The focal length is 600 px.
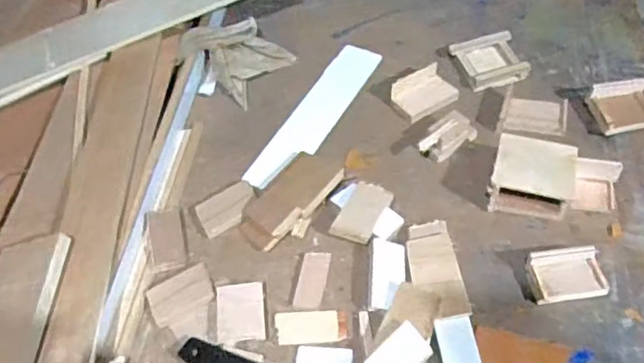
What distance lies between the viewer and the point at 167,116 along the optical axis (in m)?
0.920

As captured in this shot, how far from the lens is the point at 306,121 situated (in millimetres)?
941

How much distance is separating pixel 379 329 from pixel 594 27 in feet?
2.147

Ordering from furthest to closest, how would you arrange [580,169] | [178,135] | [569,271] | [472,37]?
[472,37] → [178,135] → [580,169] → [569,271]

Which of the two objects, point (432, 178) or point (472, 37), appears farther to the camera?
point (472, 37)

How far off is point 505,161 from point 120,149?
535 millimetres

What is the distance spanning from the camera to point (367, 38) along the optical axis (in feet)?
3.393

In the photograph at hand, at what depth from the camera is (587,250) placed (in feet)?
2.431

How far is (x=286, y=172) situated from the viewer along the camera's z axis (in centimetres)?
87.8

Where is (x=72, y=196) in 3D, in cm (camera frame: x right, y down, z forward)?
(-32.9, 2.0, 78.9)

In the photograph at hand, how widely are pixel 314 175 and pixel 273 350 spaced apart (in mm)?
261

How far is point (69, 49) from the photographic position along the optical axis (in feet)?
3.147

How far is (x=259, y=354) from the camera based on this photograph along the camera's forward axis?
0.725 metres

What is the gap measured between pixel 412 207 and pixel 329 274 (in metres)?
0.151

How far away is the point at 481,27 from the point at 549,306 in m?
0.528

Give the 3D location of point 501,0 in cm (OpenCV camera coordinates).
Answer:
(32.9, -33.2, 109.6)

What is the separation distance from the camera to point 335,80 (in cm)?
98.8

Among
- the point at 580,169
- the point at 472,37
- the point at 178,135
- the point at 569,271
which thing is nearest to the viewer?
the point at 569,271

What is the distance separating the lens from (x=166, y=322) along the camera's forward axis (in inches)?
29.64

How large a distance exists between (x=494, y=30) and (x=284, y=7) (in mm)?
373

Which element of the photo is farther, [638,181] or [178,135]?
[178,135]

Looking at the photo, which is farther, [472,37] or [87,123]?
[472,37]

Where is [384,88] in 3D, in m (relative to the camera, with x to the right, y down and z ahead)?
(0.100, -0.150, 0.963)
